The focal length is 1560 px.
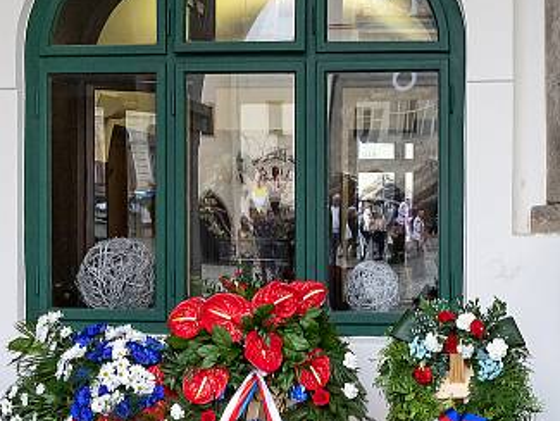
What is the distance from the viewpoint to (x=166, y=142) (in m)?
7.75

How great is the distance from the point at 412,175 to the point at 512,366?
1.39m

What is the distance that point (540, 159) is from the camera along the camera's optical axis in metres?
7.57

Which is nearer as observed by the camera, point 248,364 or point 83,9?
point 248,364

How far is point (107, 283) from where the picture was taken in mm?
7774

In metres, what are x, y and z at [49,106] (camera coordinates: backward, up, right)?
(-7.82, 0.53, -1.16)

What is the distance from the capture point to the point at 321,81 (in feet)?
25.3

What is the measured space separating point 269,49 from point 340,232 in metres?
0.97

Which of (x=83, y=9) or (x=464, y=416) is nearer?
(x=464, y=416)

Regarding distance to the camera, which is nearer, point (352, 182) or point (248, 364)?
point (248, 364)

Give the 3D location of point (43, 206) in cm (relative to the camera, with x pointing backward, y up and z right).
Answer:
(-780, 2, -119)

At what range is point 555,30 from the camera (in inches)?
297

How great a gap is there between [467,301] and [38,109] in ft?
7.67

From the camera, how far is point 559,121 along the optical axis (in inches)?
296

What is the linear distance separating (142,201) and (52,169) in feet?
1.59

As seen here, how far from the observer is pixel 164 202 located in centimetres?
775

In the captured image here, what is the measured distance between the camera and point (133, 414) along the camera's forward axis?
6.48 meters

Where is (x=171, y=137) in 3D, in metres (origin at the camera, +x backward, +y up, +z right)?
(-7.75, 0.36, -0.54)

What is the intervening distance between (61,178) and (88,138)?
0.25m

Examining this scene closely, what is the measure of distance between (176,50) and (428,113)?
1.27 meters

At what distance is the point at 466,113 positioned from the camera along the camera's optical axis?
24.8ft
